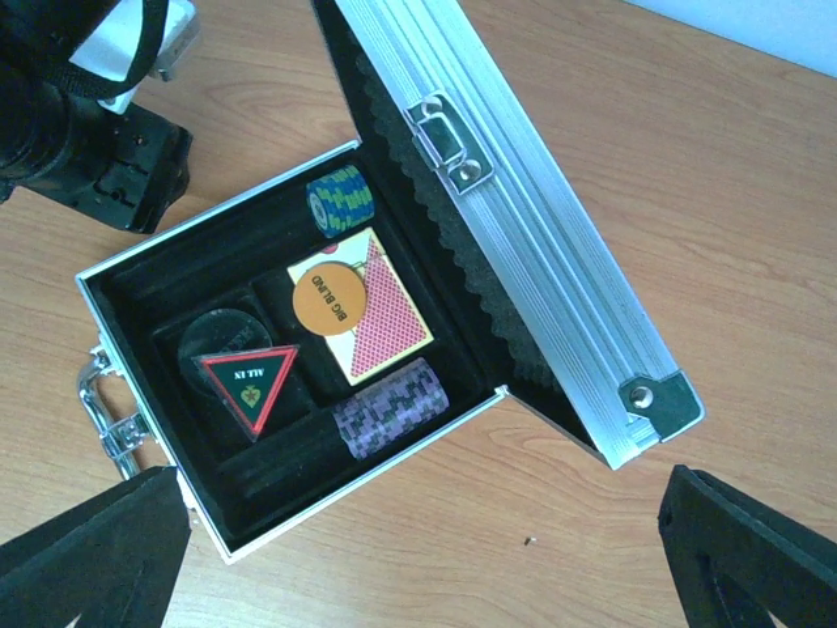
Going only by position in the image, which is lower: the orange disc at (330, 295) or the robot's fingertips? the robot's fingertips
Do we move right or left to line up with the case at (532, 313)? right
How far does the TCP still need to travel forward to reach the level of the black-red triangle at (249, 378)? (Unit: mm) 213
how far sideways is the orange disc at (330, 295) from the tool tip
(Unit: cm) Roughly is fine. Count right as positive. -6
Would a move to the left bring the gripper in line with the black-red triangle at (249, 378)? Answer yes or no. yes
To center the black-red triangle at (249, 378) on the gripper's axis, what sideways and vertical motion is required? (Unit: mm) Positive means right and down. [-118, 114]
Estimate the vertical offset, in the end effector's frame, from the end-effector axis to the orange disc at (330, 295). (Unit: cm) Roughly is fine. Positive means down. 7
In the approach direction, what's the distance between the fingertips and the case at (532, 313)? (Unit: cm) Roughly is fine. 6
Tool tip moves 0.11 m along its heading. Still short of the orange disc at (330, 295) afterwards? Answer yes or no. yes
